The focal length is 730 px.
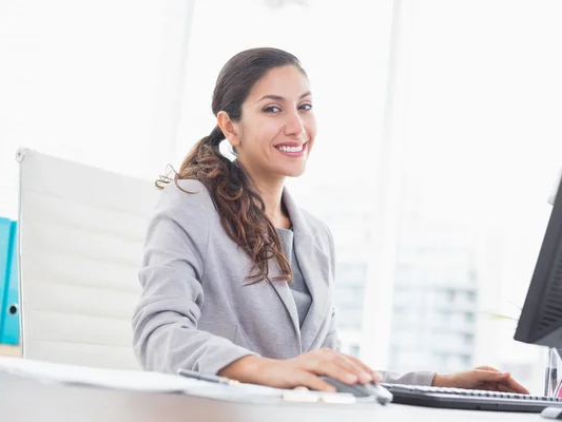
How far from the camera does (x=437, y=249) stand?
3.48 m

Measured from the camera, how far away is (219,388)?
0.59m

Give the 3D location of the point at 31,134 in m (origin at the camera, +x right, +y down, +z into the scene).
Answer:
(-1.09, -0.33, 3.20)

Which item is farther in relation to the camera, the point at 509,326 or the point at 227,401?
the point at 509,326

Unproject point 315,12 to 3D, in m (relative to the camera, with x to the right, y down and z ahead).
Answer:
(0.18, -1.05, 3.88)

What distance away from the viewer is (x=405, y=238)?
11.7ft

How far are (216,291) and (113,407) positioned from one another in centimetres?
81

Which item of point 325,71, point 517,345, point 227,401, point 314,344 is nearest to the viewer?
point 227,401

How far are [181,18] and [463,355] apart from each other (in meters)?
2.20

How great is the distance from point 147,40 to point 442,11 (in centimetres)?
148

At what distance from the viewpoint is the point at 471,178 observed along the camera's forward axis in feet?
11.2

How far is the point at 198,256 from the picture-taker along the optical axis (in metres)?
1.31

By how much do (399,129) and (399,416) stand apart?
3014 mm

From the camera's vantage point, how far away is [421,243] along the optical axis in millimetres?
3538

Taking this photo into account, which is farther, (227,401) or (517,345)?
(517,345)

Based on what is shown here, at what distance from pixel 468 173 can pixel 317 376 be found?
283 cm

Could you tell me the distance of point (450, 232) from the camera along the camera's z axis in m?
3.46

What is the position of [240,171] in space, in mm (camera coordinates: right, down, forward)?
(-88, -87, 1613)

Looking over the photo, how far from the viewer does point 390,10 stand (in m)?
3.71

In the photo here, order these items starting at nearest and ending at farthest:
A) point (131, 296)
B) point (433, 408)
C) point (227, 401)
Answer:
point (227, 401) → point (433, 408) → point (131, 296)

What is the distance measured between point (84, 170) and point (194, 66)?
2.26 m

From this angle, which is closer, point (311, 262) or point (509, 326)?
point (311, 262)

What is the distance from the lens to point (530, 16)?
3.40m
